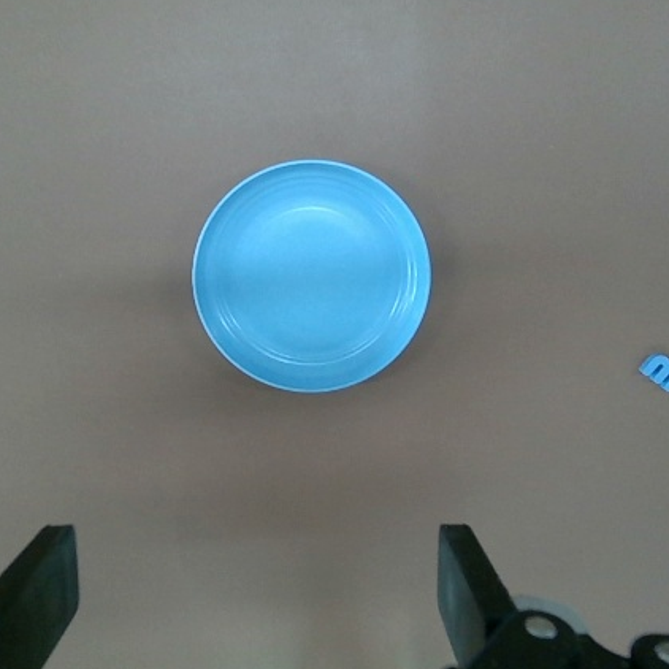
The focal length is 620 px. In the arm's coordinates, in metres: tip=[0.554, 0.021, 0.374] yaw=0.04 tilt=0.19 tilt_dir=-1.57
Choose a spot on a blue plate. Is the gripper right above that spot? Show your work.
Blue plate: at (311, 276)
Going straight down, the gripper lands at: (288, 259)
Gap right in the picture ≈ 0.018 m
Gap up in the picture ≈ -0.016 m
Picture right, in the arm's axes = (cos(yaw), sin(yaw)) = (cos(0.04), sin(0.04)) = (0.999, 0.040)
Picture up, in the arm's axes = (-sin(yaw), cos(yaw)) = (-0.040, 0.999)
Move = gap right · picture right + gap up · picture up = 0.018 · (0.999, 0.040) + (-0.016) · (-0.040, 0.999) = (0.019, -0.015) m
New position = tip + move = (0.554, 0.021) + (0.019, -0.015) = (0.573, 0.006) m
Distance to move = √(0.019² + (-0.015)²) = 0.024 m
Lined up (within 0.02 m)? 0.024 ≥ 0.02, so no
